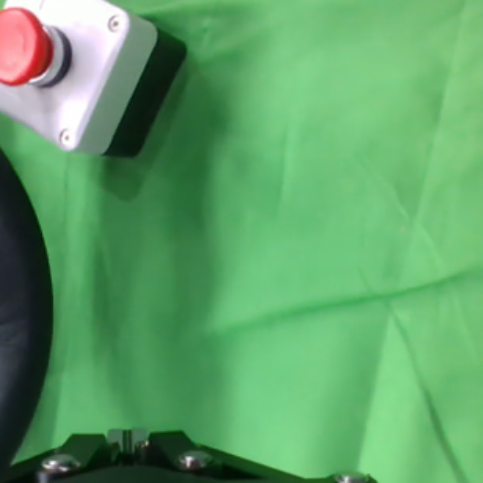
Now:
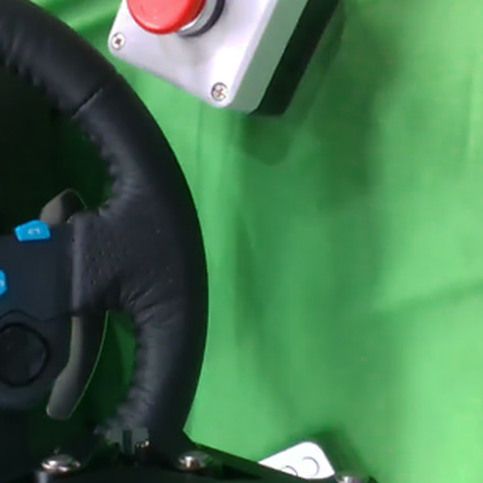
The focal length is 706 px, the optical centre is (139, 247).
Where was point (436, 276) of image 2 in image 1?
[257, 304]
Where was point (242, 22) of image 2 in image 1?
[86, 77]
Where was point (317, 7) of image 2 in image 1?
[159, 66]
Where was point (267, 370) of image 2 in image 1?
[119, 385]
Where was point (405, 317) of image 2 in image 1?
[230, 339]
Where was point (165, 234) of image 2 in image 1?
[12, 262]
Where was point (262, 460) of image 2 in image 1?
hidden
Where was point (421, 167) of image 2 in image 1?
[245, 208]
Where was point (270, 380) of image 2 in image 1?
[121, 393]
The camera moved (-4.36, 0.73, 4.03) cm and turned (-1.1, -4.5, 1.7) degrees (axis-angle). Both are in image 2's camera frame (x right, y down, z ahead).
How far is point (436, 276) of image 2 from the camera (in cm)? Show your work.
Same point in image 1: (257, 304)
Lens distortion: small
With the camera's turn undone = (257, 304) rotated by (1.1, 4.5, -1.7) degrees = (316, 287)
Shift in x = 316 − 436 = -120 px
Pixels from centre = 316 − 139 = 177 px
Depth = (focal length × move right − pixels from centre × move ahead) ÷ shift = (706 × (-4.36) − 177 × 4.03) ÷ (-120) = (-3078.16 − 713.31) ÷ (-120) = -3791.47 ÷ (-120) = 31.6 cm
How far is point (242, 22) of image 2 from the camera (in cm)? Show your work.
Same point in image 1: (86, 77)
Lens distortion: small
With the camera's turn undone = (86, 77) rotated by (1.1, 4.5, -1.7) degrees = (136, 64)
Shift in x = 136 − 242 = -106 px
Pixels from centre = 136 − 139 = -3 px
Depth = (focal length × move right − pixels from centre × move ahead) ÷ shift = (706 × (-4.36) − (-3) × 4.03) ÷ (-106) = (-3078.16 − (-12.09)) ÷ (-106) = -3066.07 ÷ (-106) = 28.9 cm
